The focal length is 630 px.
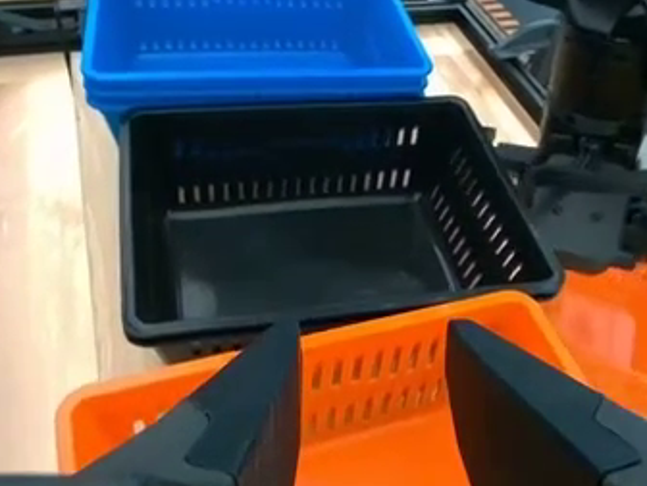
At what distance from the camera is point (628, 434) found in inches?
2.58

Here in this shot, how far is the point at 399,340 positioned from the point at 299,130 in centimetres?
12.3

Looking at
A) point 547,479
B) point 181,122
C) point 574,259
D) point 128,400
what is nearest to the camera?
point 547,479

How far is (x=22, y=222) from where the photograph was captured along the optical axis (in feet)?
1.574

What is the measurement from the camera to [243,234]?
301mm

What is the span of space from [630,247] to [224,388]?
308 millimetres

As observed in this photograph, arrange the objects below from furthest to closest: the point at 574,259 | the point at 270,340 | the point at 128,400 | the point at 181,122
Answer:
1. the point at 574,259
2. the point at 181,122
3. the point at 128,400
4. the point at 270,340

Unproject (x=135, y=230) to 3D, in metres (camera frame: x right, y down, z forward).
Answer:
(-0.071, -0.005, 0.236)

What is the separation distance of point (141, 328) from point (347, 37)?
24.1 cm

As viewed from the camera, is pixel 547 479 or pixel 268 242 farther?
pixel 268 242

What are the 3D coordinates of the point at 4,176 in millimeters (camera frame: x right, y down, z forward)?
(-262, -55, 509)

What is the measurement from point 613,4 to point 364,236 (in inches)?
6.21

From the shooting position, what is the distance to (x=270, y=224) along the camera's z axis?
1.009 ft

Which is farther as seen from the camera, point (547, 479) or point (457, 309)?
point (457, 309)

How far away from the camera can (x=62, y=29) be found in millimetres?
624

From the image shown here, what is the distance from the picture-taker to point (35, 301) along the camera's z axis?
17.16 inches

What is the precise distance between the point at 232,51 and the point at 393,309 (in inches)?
8.87

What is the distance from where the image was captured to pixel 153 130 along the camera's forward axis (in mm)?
271

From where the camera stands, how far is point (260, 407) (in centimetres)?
7.1

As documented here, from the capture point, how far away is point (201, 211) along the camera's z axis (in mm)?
303

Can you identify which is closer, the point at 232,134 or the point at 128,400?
the point at 128,400

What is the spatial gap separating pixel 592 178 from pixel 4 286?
0.391 metres

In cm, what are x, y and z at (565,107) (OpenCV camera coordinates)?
(12.8, -7.2, 32.8)
